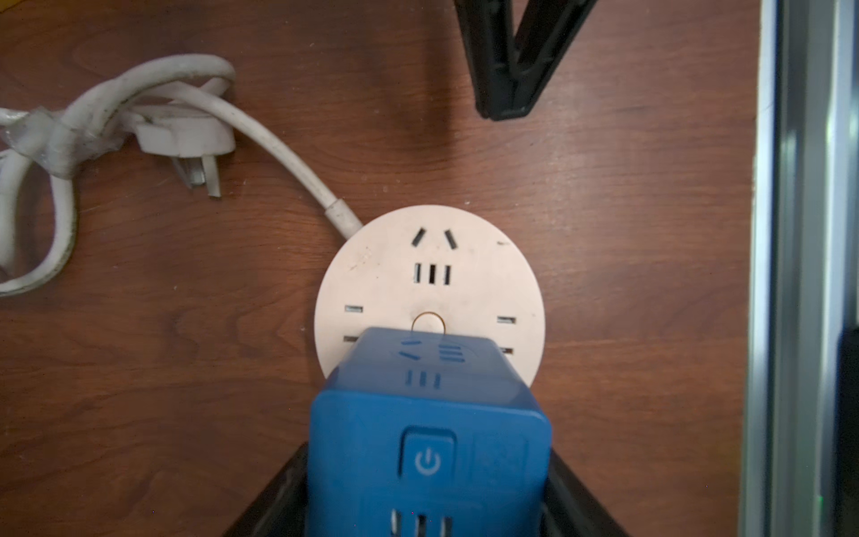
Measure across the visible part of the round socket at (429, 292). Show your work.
Physical size ≈ 10.5 cm
Edge pixels: (319, 288), (542, 297)
Size in the image = √((542 - 319)² + (297 - 288)²) = 223 px
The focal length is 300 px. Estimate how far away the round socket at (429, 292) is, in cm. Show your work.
Depth = focal length × physical size / size in the image = 300 × 10.5 / 223 = 14.1 cm
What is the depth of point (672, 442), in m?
0.165
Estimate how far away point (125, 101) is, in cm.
13.0
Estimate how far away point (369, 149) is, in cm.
15.7
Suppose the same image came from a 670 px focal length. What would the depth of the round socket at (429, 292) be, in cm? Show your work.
Depth = focal length × physical size / size in the image = 670 × 10.5 / 223 = 31.5 cm
